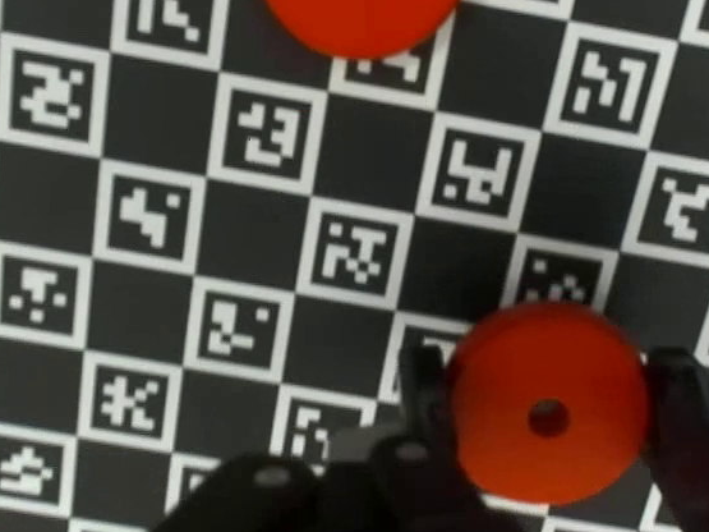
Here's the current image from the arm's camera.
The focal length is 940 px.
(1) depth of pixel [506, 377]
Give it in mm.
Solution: The camera is 162 mm from pixel [506, 377].
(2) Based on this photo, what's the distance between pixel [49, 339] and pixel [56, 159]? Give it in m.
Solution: That's roughly 0.038 m.
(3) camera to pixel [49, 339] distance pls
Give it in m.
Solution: Maybe 0.192 m.
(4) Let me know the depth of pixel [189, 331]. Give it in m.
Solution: Depth: 0.190 m.
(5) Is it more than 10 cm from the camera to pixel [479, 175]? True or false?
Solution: True
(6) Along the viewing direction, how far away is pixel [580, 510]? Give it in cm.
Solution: Estimated at 19.9 cm.
